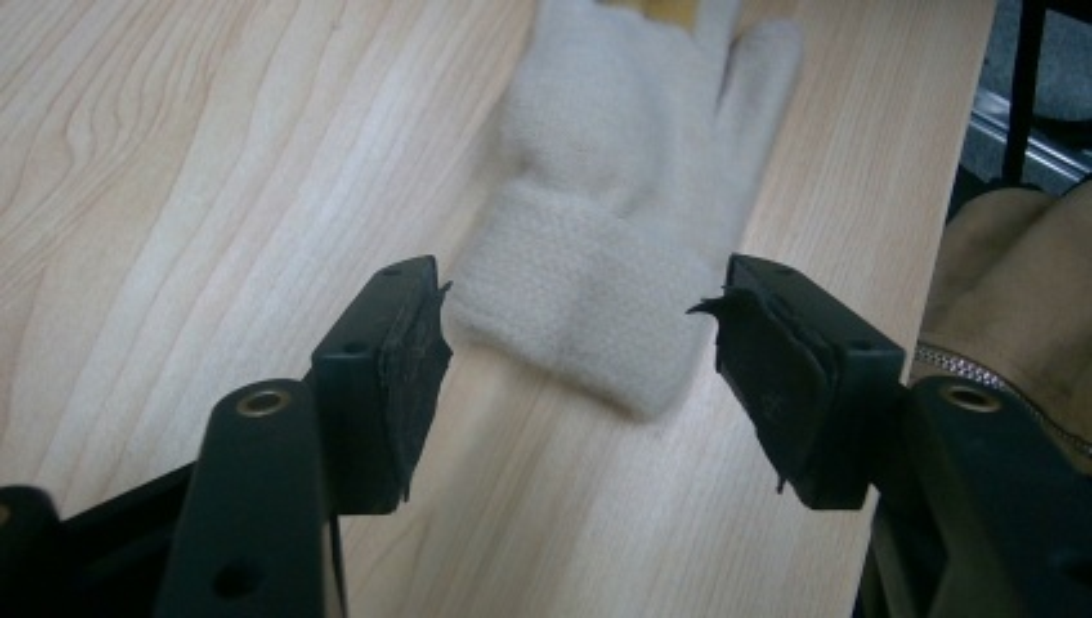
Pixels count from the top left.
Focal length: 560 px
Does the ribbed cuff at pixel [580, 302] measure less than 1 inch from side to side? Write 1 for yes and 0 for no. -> 0
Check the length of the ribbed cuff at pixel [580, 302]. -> The length of the ribbed cuff at pixel [580, 302] is about 76 millimeters.
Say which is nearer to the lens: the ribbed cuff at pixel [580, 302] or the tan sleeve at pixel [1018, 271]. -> Of the tan sleeve at pixel [1018, 271] and the ribbed cuff at pixel [580, 302], the one nearer the lens is the ribbed cuff.
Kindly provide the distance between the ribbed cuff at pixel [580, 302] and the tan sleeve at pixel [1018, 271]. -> The distance from the ribbed cuff at pixel [580, 302] to the tan sleeve at pixel [1018, 271] is 190 millimeters.
